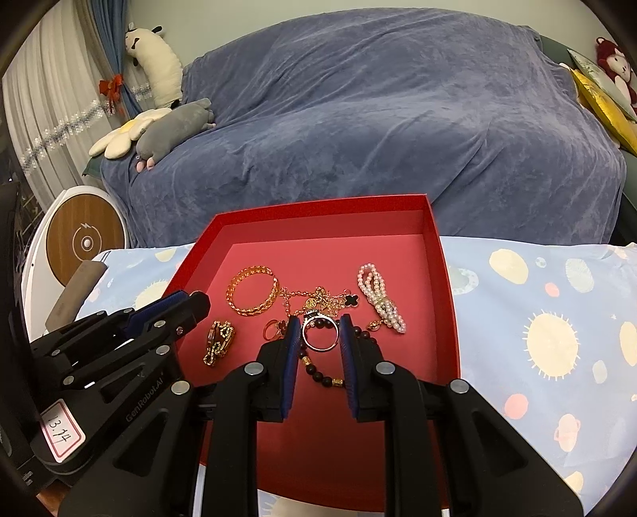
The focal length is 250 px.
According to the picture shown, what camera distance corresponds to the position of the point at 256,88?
0.918m

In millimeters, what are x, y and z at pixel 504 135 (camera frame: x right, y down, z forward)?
(498, -330, 452)

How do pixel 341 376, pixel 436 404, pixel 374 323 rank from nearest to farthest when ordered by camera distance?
pixel 436 404
pixel 341 376
pixel 374 323

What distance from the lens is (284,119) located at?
758 mm

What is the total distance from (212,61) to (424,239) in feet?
4.955

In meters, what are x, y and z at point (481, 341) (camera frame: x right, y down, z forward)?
(0.127, 0.065, 0.153)

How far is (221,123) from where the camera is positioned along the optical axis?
990mm

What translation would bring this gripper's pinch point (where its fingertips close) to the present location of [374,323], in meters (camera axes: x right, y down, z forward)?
(0.043, 0.015, 0.056)

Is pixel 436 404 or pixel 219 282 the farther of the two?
pixel 219 282

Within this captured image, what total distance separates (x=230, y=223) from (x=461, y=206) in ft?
1.887

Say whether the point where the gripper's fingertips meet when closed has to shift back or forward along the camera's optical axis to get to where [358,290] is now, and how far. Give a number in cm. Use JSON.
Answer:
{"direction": "forward", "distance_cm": 8.5}

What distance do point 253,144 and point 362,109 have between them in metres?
0.347

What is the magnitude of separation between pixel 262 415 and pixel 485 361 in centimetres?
16.4

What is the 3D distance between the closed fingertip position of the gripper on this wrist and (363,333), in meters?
0.063

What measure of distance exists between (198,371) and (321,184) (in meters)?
0.569

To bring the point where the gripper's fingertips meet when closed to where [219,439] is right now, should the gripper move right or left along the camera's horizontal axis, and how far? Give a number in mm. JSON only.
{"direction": "left", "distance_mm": 26}

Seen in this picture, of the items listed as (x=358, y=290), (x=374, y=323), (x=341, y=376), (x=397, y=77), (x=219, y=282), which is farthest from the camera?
(x=397, y=77)

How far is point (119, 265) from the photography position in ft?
1.164

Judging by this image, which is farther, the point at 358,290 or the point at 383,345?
the point at 358,290

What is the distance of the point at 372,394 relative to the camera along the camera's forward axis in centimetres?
6.9

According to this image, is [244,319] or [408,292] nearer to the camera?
[408,292]

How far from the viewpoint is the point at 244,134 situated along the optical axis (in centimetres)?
75.6

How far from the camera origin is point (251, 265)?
0.889 ft

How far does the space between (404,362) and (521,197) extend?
0.645 m

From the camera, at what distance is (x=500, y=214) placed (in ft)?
1.750

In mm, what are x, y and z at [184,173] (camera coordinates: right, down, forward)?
(-481, -305, 748)

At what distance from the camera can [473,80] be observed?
614 mm
